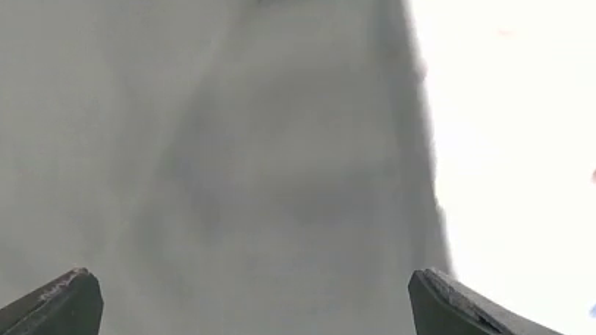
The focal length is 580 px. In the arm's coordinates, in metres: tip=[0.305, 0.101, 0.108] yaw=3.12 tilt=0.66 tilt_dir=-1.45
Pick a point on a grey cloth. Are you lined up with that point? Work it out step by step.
Grey cloth: pixel (140, 75)
Spot straight below the gripper: (279, 204)
Error right in the picture ~ -0.057 m
Error up in the picture ~ 0.053 m
Picture right, in the arm's axes = (cos(yaw), sin(yaw)) = (cos(3.12), sin(3.12)) = (-1.000, 0.022)
Picture up, in the arm's axes = (-sin(yaw), cos(yaw)) = (-0.022, -1.000)
Move = error right * picture right + error up * picture up = -0.057 * (-1.000, 0.022) + 0.053 * (-0.022, -1.000) = (0.056, -0.054) m
Target = tip + move = (0.305, 0.101) + (0.056, -0.054) = (0.361, 0.047) m
Distance to move = sqrt(0.056**2 + (-0.054)**2) = 0.078 m
Lined up (within 0.02 m)? 0.078 >= 0.02, so no
